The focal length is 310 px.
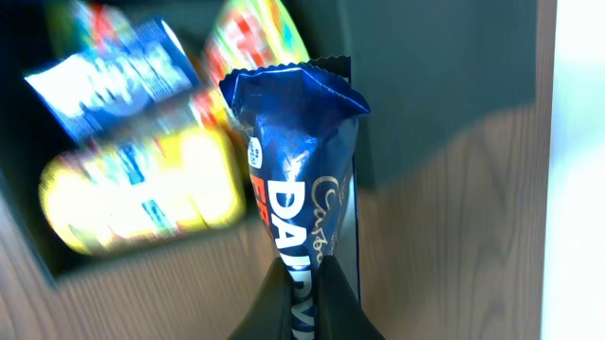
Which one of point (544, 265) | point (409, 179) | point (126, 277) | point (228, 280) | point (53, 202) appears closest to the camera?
point (53, 202)

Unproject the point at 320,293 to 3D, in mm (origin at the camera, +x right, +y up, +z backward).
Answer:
(4, -28, -69)

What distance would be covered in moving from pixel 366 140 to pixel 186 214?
17.2 centimetres

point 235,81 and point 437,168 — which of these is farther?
point 437,168

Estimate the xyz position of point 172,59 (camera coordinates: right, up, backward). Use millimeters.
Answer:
(-73, 62, -169)

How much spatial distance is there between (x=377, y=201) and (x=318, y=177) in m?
0.237

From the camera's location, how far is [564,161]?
350mm

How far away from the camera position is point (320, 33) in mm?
242

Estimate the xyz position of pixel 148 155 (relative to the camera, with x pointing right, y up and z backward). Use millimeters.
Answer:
(-81, 7, -160)

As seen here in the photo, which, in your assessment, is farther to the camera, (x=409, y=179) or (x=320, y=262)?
(x=409, y=179)

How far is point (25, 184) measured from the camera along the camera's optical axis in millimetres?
207

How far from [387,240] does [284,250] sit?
0.841ft

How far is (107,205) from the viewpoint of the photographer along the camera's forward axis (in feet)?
0.500

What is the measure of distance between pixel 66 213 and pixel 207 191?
6.9 centimetres

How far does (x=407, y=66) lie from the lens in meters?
0.271

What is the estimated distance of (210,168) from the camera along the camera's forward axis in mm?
161

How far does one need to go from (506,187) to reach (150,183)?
35.9 centimetres

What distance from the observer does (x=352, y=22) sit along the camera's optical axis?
0.247 m

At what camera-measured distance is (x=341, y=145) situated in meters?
0.073

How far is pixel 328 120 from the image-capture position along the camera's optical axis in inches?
2.75

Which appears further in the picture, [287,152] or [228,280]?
[228,280]

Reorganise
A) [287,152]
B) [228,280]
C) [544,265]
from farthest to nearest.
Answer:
[544,265]
[228,280]
[287,152]

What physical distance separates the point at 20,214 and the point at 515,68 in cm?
44.0
